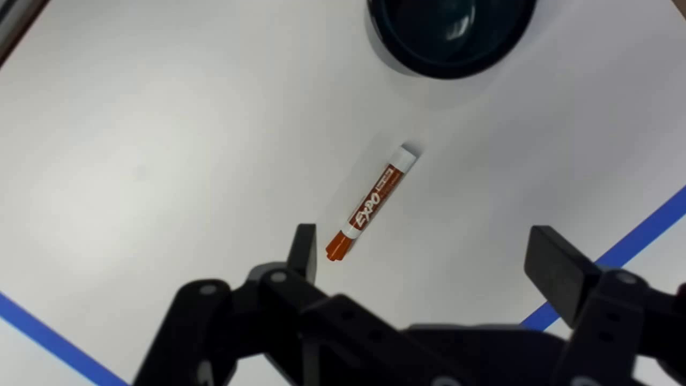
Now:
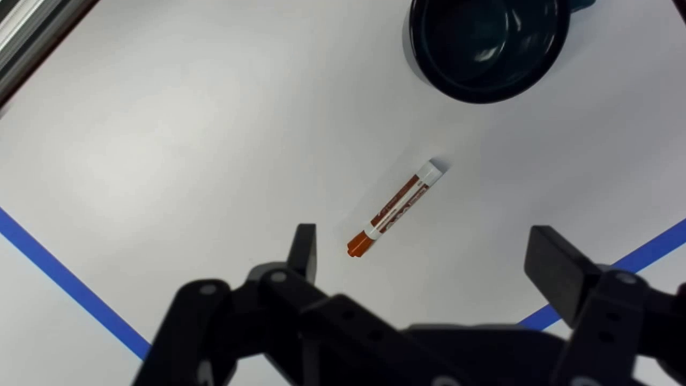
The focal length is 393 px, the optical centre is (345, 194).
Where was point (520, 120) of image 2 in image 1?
[495, 99]
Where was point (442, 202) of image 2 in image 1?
[423, 193]
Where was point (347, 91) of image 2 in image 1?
[311, 83]
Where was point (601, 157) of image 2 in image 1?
[581, 131]
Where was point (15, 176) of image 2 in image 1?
out of view
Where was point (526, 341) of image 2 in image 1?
on the gripper
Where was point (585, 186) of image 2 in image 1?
[567, 163]
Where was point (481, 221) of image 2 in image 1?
[465, 210]
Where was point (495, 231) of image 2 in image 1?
[480, 218]
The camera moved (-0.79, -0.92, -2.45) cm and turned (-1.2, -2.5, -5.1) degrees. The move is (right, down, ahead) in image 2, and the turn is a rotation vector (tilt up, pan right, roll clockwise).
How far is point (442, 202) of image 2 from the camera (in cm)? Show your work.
Match in image 1: (423, 193)
Lens distortion: small
Corrected for the turn = (423, 193) rotated by (1.2, 2.5, 5.1) degrees = (441, 193)
Shift in y = 193 - 202 = -9 px, too small to triangulate
Depth by eye: about 38.7 cm
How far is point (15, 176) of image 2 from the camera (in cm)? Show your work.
Match in image 1: out of view, so can't triangulate
Depth by eye: about 39.8 cm
